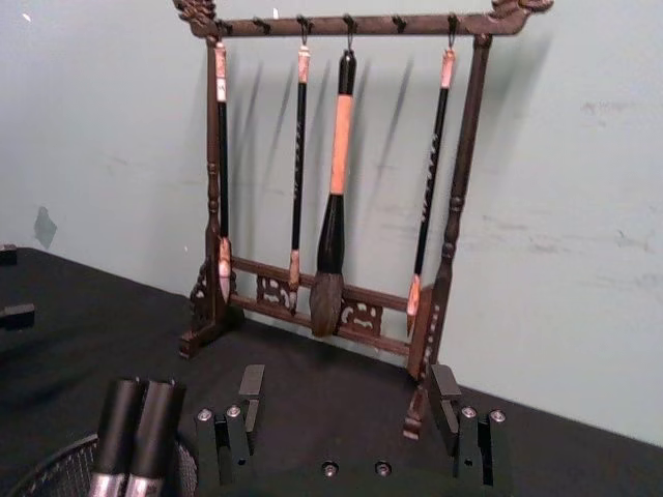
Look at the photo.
Checking pixel 84,470 against pixel 341,144, the one with less depth is pixel 84,470.
Depth comparison of pixel 136,459 and pixel 560,382: the farther is pixel 560,382.
Measured in 3D, the distance from pixel 560,382 to pixel 284,452 is 0.26 m.
Measured point to point, pixel 175,375 and pixel 136,459 are 0.23 m apart.
